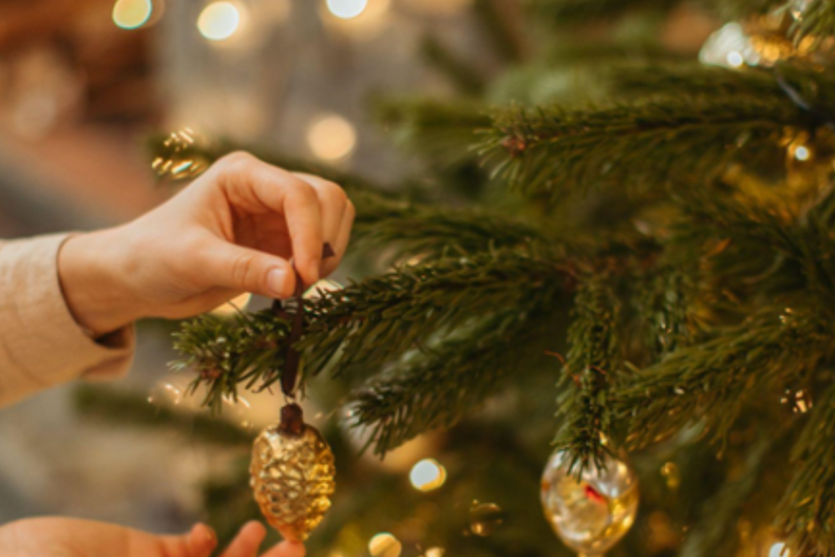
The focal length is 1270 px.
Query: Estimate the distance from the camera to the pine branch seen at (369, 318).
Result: 65.8 cm
